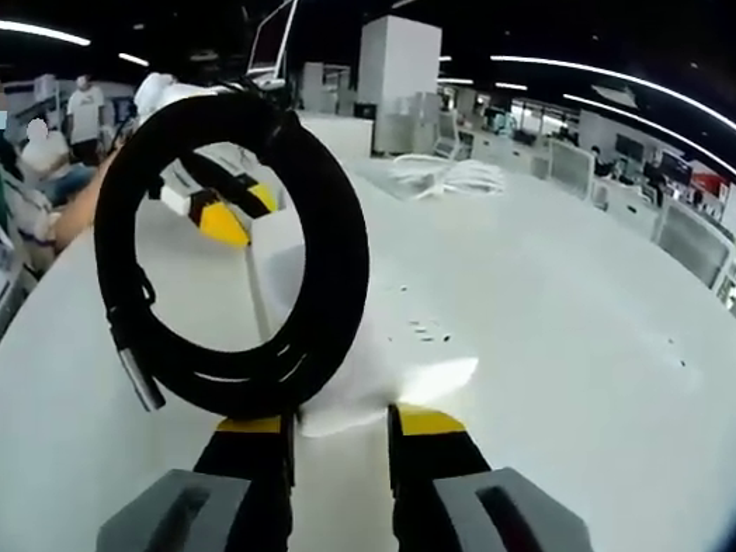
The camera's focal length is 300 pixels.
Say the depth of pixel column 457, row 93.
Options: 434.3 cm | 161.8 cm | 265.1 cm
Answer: 434.3 cm
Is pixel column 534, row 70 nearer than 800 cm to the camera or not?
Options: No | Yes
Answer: Yes
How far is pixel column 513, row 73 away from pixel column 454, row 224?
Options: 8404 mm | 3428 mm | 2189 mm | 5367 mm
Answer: 5367 mm
